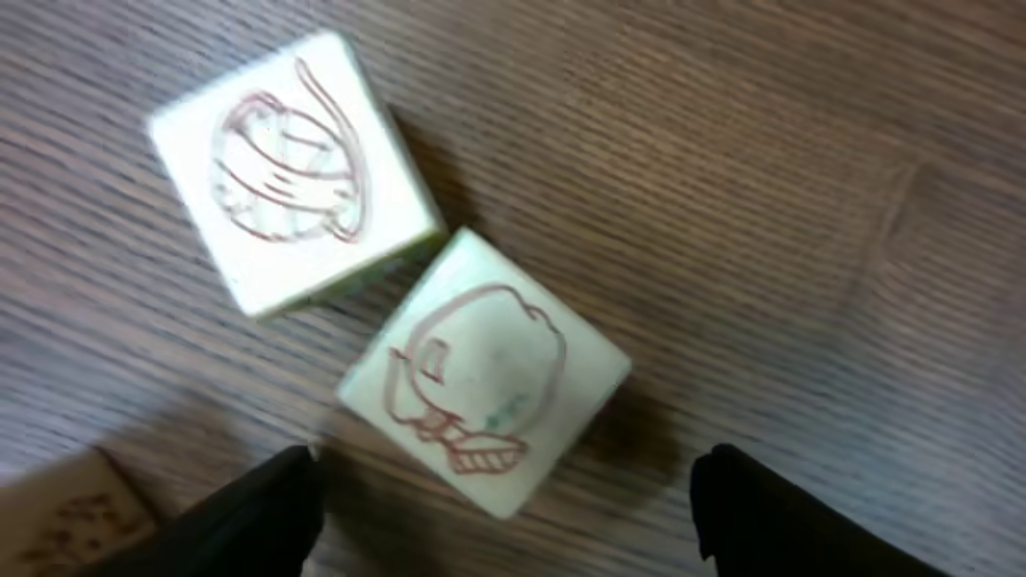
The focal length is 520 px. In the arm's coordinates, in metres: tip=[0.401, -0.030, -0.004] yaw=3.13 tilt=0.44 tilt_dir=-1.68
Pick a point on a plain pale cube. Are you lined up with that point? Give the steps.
Plain pale cube: at (483, 382)
Spot straight below the gripper: (508, 473)
Error right in the picture: about -0.004 m
Error up in the picture: about 0.021 m
Picture right, in the arm's axes = (cos(yaw), sin(yaw)) = (cos(3.13), sin(3.13)) = (-1.000, 0.012)
Picture up, in the arm's axes = (-sin(yaw), cos(yaw)) = (-0.012, -1.000)
Move = error right * picture right + error up * picture up = -0.004 * (-1.000, 0.012) + 0.021 * (-0.012, -1.000) = (0.004, -0.021) m
New position = tip + move = (0.401, -0.030) + (0.004, -0.021) = (0.405, -0.051) m
Distance to move = sqrt(0.004^2 + (-0.021)^2) = 0.021 m
Lined up (within 0.02 m)? 0.021 >= 0.02, so no
